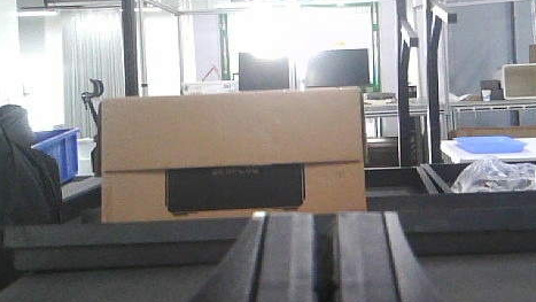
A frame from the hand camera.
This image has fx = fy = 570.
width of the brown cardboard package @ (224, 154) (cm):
21.8
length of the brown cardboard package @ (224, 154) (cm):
47.0
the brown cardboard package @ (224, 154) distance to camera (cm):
102.0
